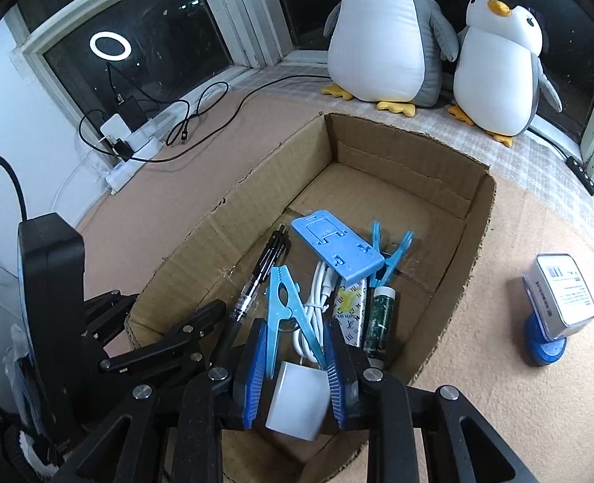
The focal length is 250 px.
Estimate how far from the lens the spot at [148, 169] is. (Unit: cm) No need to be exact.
About 38cm from the camera.
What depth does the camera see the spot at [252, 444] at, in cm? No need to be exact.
Its depth is about 13cm.
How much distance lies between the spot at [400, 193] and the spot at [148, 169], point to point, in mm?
Roughly 393mm.
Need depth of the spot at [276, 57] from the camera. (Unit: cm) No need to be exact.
That's 50cm.
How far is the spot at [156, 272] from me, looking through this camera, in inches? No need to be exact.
That's 6in.
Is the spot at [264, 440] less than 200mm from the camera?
yes
